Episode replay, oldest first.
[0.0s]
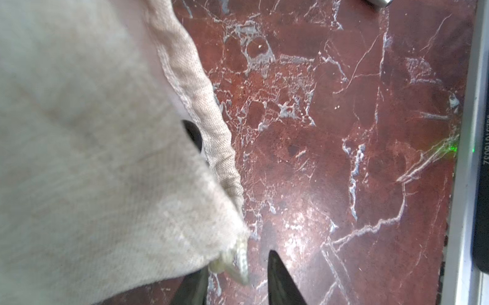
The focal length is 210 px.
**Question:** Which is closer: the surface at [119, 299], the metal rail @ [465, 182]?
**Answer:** the surface at [119, 299]

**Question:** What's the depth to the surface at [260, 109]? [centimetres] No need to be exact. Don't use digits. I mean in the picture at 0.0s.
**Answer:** seventeen centimetres

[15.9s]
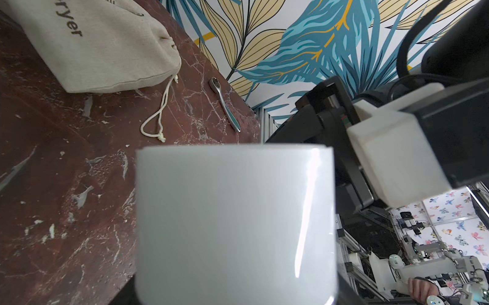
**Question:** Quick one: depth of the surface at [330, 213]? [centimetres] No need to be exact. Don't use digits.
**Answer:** seven centimetres

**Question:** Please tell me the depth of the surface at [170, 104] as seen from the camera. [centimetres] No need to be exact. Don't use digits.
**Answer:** thirty-nine centimetres

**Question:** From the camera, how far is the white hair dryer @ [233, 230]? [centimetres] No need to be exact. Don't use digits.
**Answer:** five centimetres

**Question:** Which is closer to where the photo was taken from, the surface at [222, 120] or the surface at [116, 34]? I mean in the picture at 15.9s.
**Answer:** the surface at [116, 34]

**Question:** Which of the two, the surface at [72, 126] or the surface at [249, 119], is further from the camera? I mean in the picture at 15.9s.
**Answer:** the surface at [249, 119]

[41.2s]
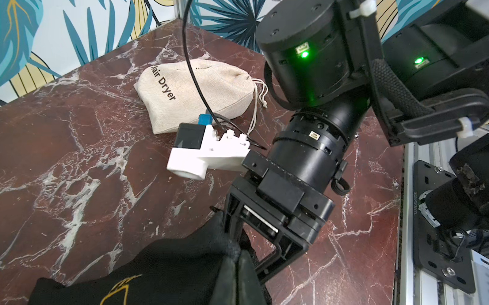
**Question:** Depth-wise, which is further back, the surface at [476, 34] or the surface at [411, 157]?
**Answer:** the surface at [411, 157]

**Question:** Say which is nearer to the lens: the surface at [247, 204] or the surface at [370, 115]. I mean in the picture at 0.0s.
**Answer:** the surface at [247, 204]

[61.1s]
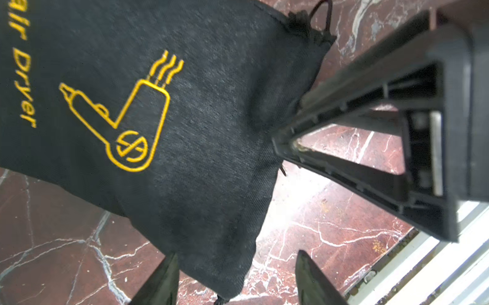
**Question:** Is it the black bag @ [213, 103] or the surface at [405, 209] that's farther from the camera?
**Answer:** the black bag @ [213, 103]

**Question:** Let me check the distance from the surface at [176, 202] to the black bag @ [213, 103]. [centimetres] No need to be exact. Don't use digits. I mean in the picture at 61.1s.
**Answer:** seven centimetres

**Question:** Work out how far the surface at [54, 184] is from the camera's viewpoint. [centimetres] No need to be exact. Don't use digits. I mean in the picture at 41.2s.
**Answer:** thirty-one centimetres

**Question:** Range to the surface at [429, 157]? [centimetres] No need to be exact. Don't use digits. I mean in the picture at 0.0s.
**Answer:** eighteen centimetres

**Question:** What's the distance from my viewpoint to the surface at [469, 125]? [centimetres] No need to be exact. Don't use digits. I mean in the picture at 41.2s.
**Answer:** fourteen centimetres

